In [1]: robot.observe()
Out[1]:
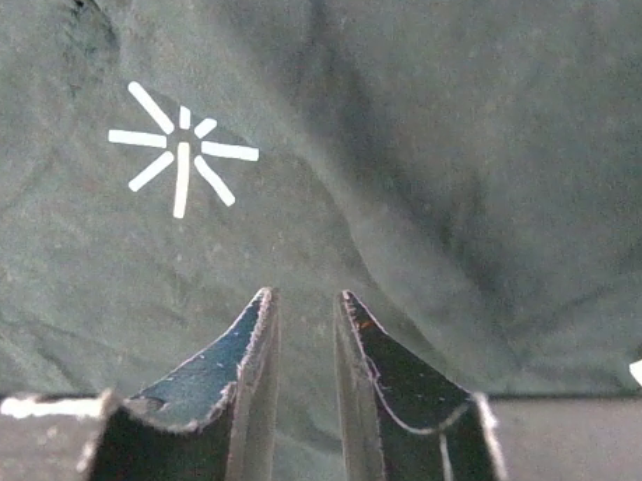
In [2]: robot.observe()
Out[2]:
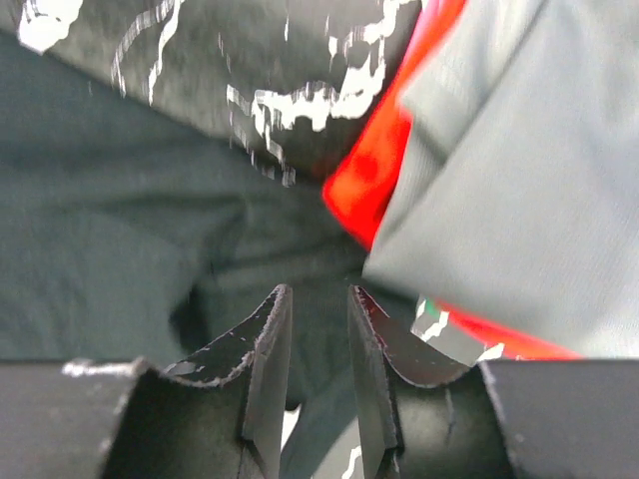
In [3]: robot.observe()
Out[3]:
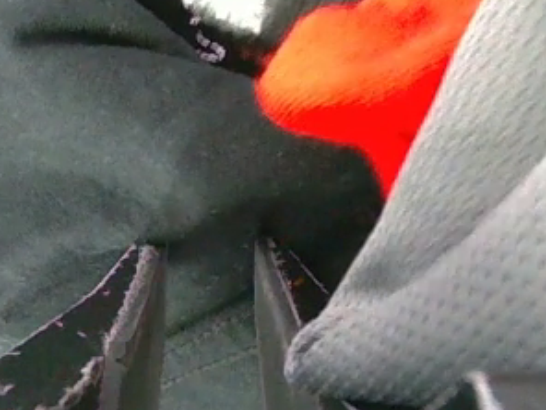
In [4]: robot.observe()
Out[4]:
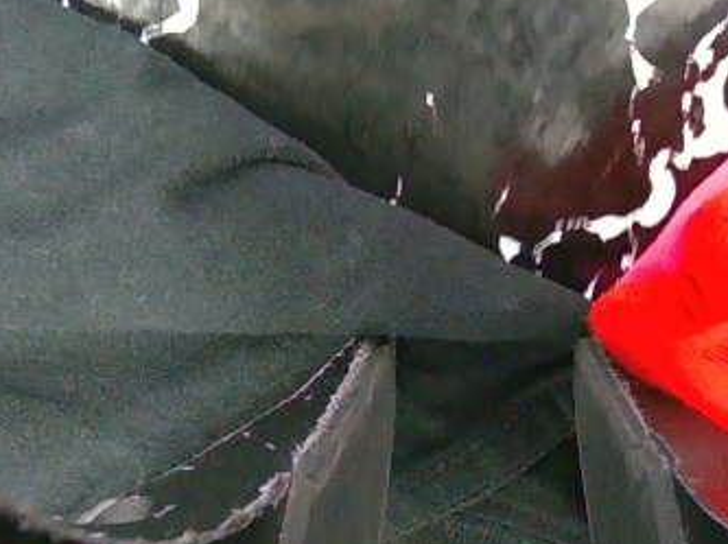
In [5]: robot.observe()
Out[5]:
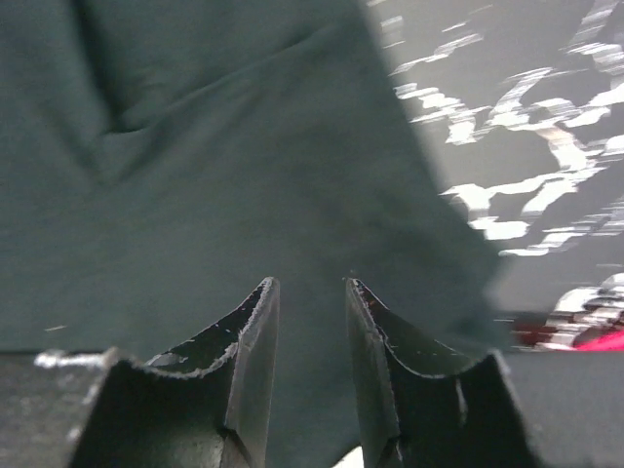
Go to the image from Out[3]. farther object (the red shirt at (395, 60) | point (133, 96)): Point (133, 96)
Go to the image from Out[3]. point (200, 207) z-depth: 13.7 centimeters
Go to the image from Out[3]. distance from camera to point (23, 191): 14.9 centimeters
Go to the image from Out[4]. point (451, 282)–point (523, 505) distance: 4.7 centimeters
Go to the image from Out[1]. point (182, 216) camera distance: 20.3 centimeters
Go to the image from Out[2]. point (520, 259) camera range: 12.4 centimeters
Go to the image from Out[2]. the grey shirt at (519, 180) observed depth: 12.2 centimeters
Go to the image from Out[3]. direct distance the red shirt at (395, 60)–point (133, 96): 6.4 centimeters
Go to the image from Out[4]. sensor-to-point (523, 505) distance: 15.7 centimeters
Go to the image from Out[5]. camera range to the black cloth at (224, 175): 19.5 centimeters
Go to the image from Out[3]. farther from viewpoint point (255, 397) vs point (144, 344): Point (255, 397)
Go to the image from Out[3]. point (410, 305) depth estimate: 7.2 centimeters
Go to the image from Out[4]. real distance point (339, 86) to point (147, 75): 2.9 centimeters
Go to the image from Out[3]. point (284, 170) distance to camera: 13.6 centimeters
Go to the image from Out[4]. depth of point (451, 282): 14.1 centimeters
